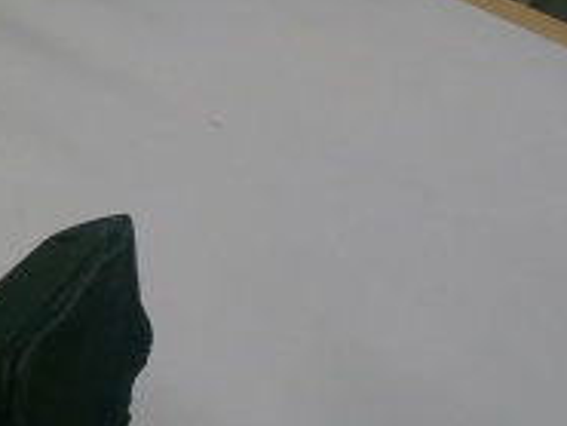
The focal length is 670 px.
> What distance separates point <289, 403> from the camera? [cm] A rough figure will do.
18 centimeters from the camera.
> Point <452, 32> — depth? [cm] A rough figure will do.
I'd estimate 37 centimeters.
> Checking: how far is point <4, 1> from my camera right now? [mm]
Roughly 301 millimeters from the viewpoint.
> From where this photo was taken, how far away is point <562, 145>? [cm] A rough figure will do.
Roughly 30 centimeters from the viewpoint.
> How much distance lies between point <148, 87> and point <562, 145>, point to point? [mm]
They're about 188 millimeters apart.
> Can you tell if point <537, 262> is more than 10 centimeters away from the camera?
yes
